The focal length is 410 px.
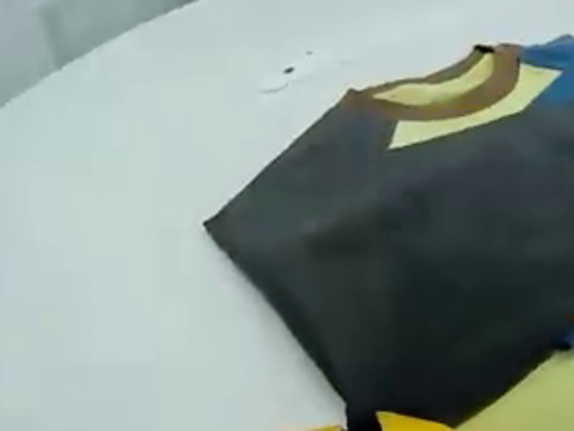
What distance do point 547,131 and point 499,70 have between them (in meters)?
0.080

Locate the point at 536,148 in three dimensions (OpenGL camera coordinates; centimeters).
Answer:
(11.2, 3.2, -16.1)

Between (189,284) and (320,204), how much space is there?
0.071m

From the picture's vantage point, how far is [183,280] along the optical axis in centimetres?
19.0

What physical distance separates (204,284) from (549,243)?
14.7cm

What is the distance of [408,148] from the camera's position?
0.643 feet

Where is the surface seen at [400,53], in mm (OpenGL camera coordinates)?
(90, 134, -311)

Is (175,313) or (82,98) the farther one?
(82,98)

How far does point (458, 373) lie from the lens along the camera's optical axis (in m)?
0.112

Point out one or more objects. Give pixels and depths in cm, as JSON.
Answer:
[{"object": "white table", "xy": [82, 334], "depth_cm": 18.4}, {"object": "garment", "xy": [470, 237], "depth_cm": 14.3}]

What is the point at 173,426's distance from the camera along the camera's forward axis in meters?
0.136

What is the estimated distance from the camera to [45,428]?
148 millimetres

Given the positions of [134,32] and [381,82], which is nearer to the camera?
[381,82]

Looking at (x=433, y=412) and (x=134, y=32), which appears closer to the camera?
(x=433, y=412)

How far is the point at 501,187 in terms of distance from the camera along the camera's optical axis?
0.510 ft

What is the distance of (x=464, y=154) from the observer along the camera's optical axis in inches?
6.87

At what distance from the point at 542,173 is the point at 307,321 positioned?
0.118 metres

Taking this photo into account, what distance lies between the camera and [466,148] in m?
0.178
